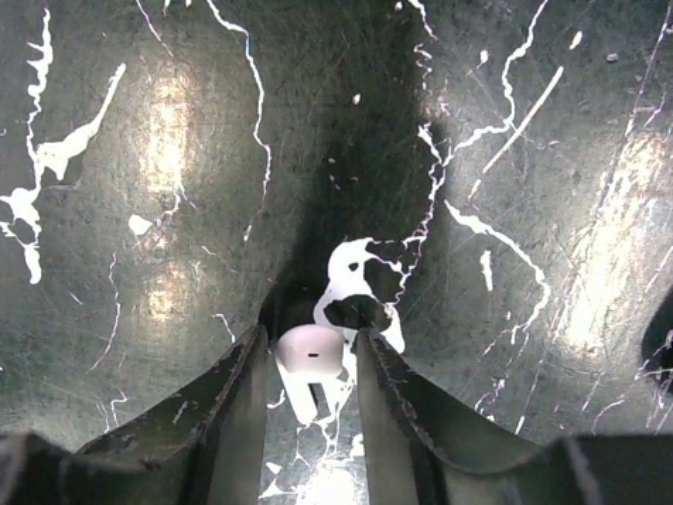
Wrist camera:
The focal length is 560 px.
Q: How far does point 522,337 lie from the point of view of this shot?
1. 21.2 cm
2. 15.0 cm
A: 2
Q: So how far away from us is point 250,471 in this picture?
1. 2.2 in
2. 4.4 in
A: 2
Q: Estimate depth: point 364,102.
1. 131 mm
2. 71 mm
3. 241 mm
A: 1
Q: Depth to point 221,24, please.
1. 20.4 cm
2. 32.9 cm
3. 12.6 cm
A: 3
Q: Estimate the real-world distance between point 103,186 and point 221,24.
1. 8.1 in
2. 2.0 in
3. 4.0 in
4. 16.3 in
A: 2
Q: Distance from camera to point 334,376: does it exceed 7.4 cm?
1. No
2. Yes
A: 2
